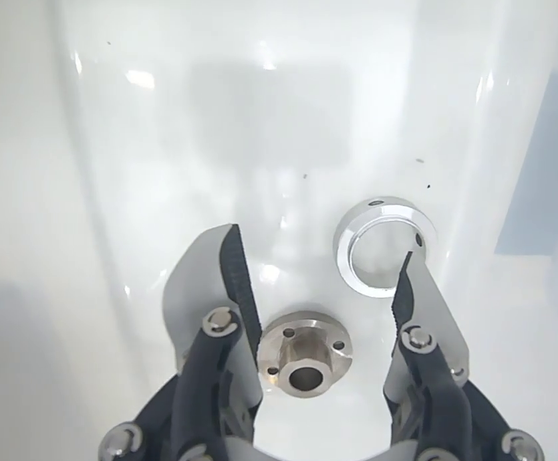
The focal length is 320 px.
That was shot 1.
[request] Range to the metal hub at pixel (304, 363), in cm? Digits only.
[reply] 15.9
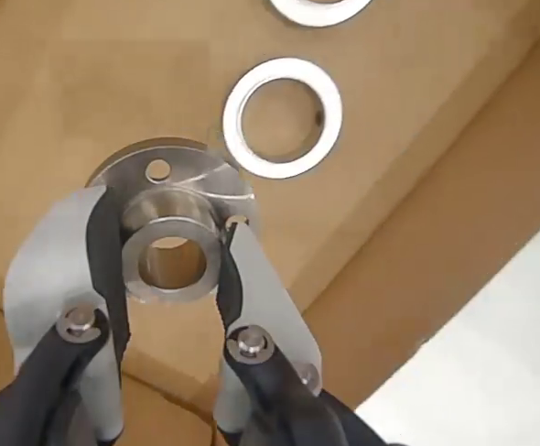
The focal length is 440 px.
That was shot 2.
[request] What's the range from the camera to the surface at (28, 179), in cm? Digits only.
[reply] 19.0
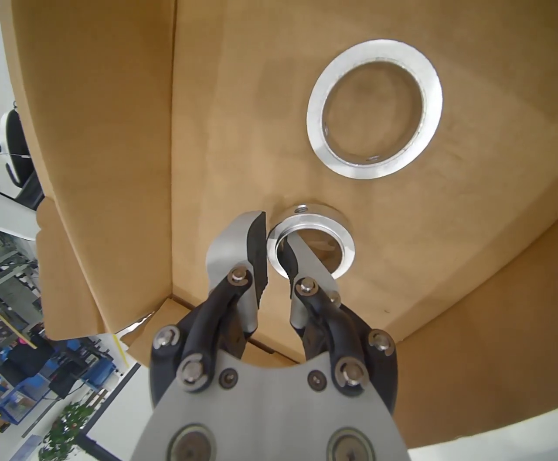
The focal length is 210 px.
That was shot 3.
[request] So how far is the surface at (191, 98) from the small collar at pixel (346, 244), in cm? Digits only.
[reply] 11.6
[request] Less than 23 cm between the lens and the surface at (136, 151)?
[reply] Yes
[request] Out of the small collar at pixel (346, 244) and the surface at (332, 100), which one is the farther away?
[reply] small collar at pixel (346, 244)
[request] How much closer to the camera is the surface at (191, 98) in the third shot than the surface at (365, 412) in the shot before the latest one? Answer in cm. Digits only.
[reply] 16.2
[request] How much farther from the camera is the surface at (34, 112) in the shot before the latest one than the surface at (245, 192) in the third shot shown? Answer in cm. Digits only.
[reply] 5.0
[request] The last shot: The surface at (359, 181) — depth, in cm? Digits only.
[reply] 10.3
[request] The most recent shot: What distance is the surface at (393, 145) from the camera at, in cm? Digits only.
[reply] 9.1
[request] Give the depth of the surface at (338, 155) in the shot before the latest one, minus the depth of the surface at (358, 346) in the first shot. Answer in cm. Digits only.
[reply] 3.0
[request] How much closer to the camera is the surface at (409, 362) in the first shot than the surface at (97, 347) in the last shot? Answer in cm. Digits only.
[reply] 360.1
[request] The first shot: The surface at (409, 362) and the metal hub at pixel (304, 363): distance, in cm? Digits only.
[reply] 9.0
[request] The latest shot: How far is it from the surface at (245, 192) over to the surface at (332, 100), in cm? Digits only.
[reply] 6.7
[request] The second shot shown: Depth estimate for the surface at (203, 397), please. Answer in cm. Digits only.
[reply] 24.6
